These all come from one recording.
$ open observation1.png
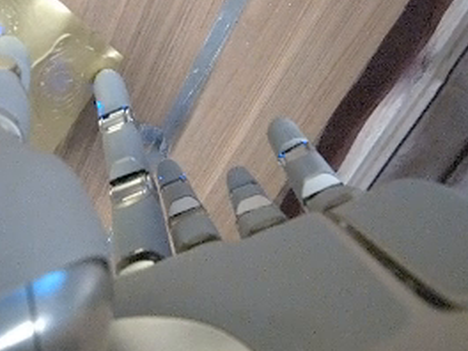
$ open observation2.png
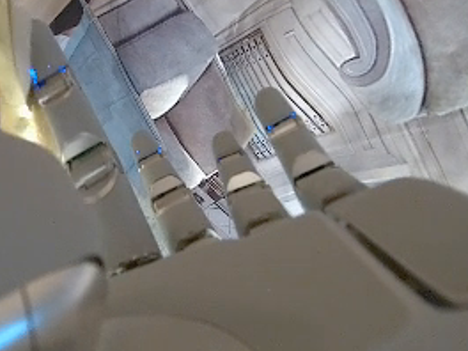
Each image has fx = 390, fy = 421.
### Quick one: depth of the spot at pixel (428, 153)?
56.6 cm

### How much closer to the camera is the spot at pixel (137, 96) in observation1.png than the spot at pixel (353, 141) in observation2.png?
41.7 cm

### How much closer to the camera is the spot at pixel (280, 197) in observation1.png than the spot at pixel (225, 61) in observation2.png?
14.6 cm

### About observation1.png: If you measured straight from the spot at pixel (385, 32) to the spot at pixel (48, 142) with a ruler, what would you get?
37.1 cm

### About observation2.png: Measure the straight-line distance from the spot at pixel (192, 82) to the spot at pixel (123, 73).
13.5 cm

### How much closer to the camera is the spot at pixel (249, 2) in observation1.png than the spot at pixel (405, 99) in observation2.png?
32.2 cm

